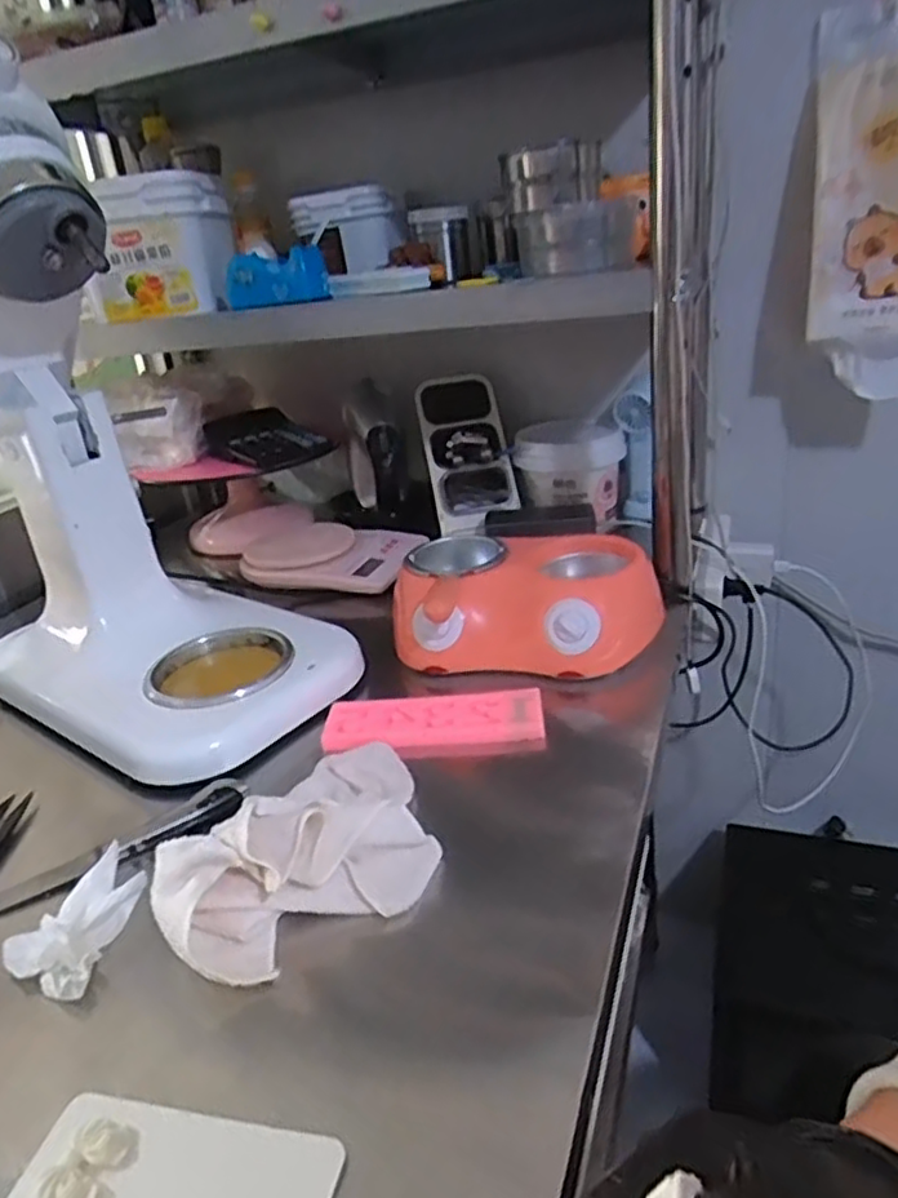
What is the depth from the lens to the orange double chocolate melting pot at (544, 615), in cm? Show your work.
Edges: (392, 606), (664, 606)
Physical size across the view ~ 24.9 cm
Size in pixels = 664 - 392 = 272 px
Focal length ~ 790 px
Distance from the camera = focal length * physical size / size in pixels = 790 * 24.9 / 272 = 72.3 cm
